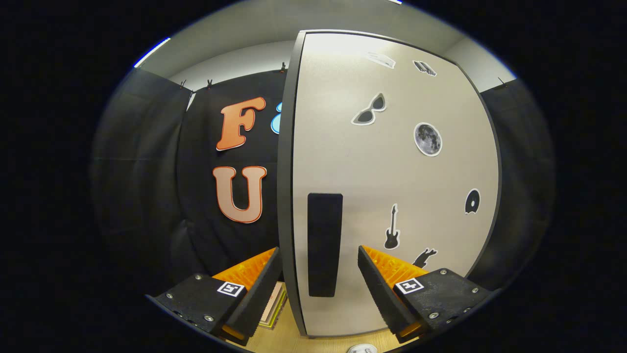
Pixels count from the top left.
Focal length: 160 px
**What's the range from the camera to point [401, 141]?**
approx. 177 mm

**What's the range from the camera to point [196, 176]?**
approx. 758 mm

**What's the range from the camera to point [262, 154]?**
approx. 734 mm

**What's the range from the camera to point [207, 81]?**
approx. 766 mm

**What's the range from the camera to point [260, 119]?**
approx. 729 mm

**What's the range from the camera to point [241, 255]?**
approx. 774 mm

